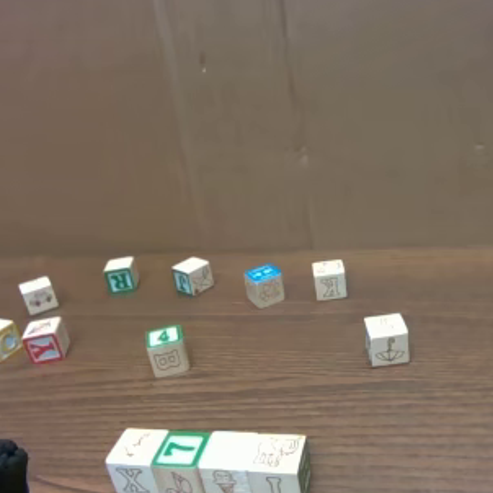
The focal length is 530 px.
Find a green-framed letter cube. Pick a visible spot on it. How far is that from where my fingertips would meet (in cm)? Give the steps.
Where the fingertips would meet: at (304, 470), depth: about 9.5 cm
Green-framed letter cube: at (177, 477), depth: about 31.0 cm
Ahead = object depth - fingertip depth = 31.0 - 9.5 = 21.5 cm
Right of the fingertips: about -7.5 cm
Down from the fingertips: about 8.3 cm
Total distance = sqrt(ahead^2 + right^2 + down^2) = sqrt(21.5^2 + (-7.5)^2 + 8.3^2) = 24.2 cm
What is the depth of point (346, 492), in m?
0.31
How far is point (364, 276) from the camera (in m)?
0.56
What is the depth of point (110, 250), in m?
0.74
